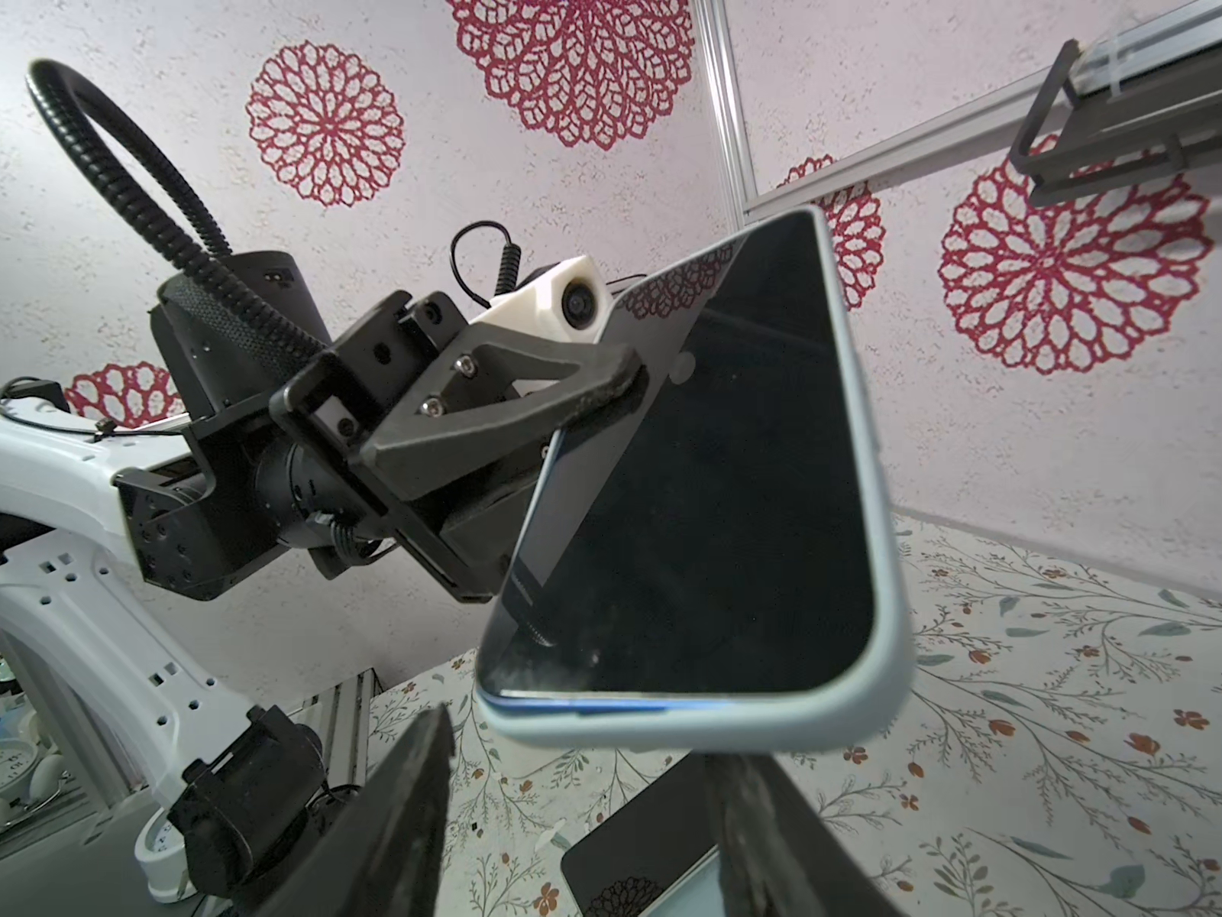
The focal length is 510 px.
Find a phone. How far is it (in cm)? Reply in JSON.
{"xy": [700, 616], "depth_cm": 7.3}
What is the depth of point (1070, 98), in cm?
41.3
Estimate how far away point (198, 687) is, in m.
0.366
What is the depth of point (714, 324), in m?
0.127
